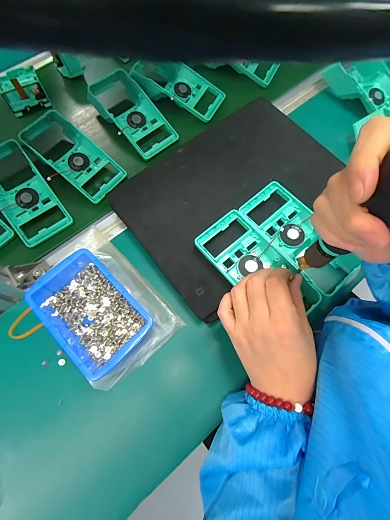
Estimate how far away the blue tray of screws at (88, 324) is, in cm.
34.2
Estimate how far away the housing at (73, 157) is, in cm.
45.3
